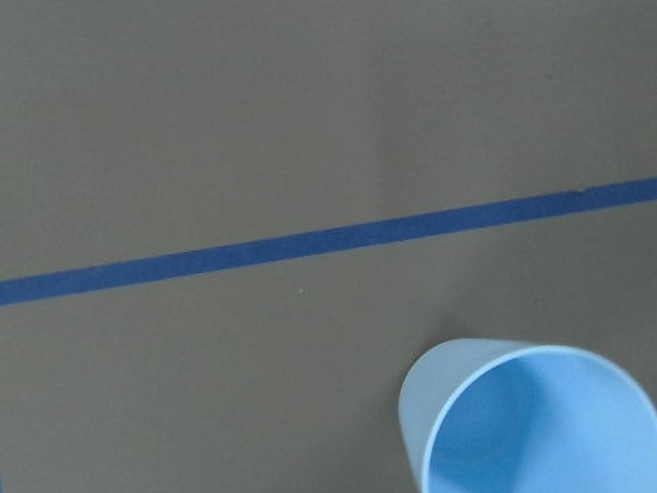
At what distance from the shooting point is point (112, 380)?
260 mm

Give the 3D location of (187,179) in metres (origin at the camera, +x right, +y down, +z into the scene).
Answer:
(-0.060, -0.029, 0.260)

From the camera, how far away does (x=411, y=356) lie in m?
0.274

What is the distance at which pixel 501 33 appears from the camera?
0.898ft

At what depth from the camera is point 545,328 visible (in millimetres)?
281

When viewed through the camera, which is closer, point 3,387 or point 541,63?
point 3,387

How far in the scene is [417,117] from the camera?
0.271m

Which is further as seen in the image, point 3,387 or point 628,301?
point 628,301

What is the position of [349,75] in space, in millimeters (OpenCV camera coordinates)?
(9, -74, 267)

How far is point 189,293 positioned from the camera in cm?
26.2

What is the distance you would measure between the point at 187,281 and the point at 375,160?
96 millimetres

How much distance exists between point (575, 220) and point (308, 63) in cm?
13.7

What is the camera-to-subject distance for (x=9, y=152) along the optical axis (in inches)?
9.90

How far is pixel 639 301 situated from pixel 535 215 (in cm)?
6.3

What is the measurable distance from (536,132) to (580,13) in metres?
0.056

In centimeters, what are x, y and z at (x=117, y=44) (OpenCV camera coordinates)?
(-8.8, -8.5, 25.5)

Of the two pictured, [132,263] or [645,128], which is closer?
[132,263]

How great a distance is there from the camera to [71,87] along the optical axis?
0.253 m

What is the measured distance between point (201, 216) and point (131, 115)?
2.04 inches

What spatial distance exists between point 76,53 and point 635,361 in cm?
27.9

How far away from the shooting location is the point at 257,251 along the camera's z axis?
0.265 metres
